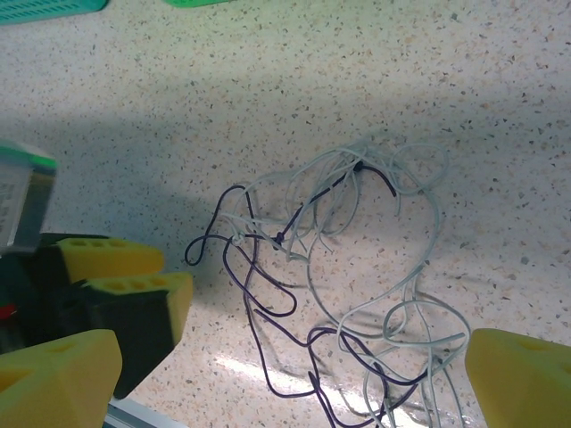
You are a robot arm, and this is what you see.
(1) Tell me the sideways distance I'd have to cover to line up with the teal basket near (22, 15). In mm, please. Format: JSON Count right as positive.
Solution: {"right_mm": -273}
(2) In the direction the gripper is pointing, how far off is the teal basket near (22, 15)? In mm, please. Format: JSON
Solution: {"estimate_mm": 340}
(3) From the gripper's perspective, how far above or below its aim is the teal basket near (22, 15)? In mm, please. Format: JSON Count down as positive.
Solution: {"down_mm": -101}
